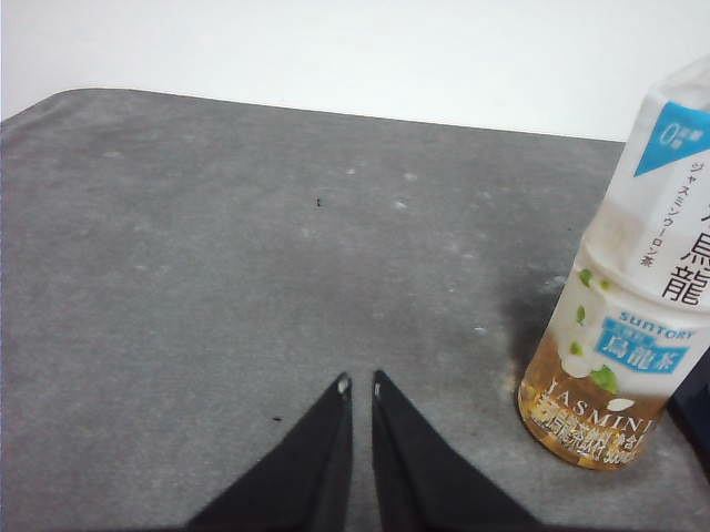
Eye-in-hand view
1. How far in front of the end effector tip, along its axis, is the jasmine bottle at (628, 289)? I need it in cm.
Close to 7.8 centimetres.
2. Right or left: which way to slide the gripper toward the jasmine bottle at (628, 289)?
Easy: right.
